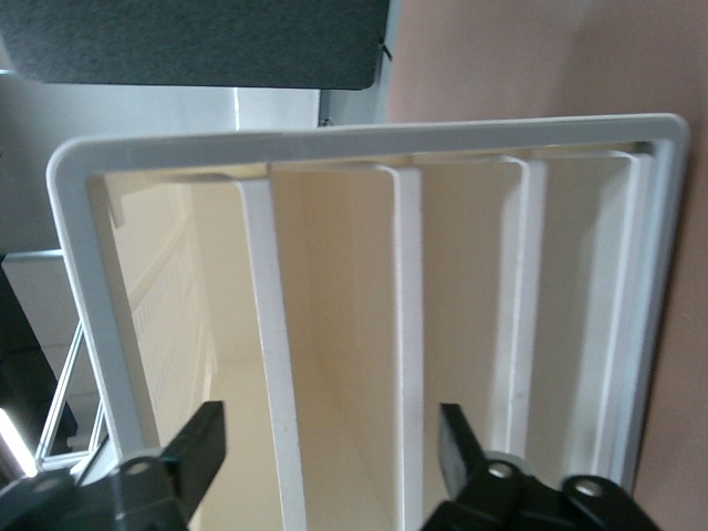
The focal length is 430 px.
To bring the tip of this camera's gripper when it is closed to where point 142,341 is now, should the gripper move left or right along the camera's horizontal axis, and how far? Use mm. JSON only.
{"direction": "left", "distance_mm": 85}

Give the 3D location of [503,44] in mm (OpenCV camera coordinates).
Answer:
(127, -195, 369)

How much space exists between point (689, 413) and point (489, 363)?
0.115 m

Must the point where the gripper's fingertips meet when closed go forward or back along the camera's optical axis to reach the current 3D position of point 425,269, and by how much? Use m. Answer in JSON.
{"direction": "forward", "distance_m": 0.047}

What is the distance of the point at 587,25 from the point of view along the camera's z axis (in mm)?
284

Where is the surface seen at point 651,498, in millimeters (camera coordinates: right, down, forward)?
(185, 144, 268)

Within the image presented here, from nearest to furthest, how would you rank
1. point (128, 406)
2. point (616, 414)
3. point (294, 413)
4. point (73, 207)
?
point (73, 207)
point (128, 406)
point (294, 413)
point (616, 414)

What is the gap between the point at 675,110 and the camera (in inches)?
9.20

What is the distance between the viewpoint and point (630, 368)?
0.839ft

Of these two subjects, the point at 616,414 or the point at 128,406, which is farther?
the point at 616,414

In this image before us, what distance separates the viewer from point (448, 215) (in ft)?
0.694

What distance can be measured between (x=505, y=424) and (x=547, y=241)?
0.109 meters

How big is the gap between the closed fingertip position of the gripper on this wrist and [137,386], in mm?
84

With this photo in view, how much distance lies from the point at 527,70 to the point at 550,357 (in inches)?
9.03

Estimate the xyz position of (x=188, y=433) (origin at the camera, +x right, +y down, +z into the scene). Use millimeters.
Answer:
(-51, 49, 129)

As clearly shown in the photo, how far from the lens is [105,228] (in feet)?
0.532

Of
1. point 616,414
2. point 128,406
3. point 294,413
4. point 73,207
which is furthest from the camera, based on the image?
point 616,414

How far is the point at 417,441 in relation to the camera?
0.747ft

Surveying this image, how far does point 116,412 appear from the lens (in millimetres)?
174

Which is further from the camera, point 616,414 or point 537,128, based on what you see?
point 616,414

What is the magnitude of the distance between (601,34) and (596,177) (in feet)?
0.341

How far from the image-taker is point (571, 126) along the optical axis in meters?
0.199

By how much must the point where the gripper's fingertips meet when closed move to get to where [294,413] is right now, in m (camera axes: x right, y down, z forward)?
(-0.019, 0.004, 0.033)

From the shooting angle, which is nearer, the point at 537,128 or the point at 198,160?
the point at 198,160

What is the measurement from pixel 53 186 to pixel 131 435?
0.340 feet

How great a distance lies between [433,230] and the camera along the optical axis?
0.209 meters

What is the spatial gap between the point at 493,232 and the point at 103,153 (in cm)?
18.2
